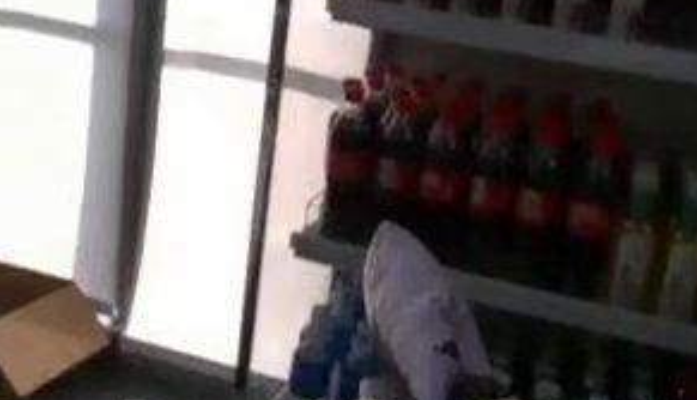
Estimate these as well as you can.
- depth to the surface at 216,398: 197.0 centimetres
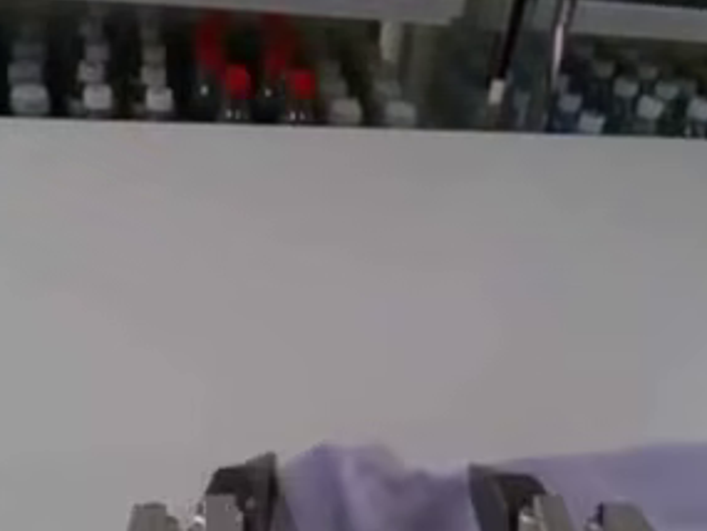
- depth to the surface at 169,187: 35.7 centimetres
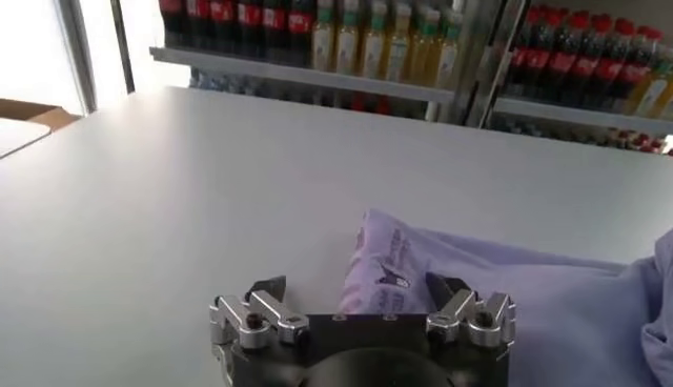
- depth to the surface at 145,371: 18.3 centimetres
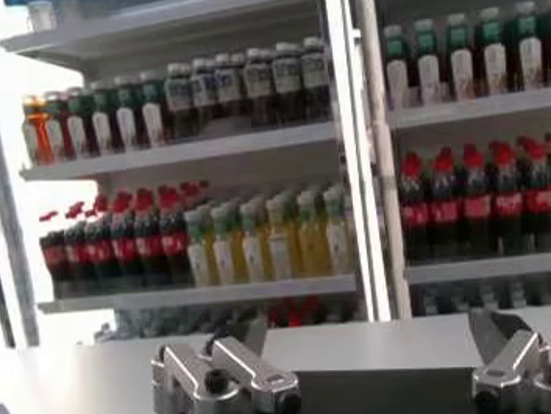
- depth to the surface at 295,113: 125.8 centimetres
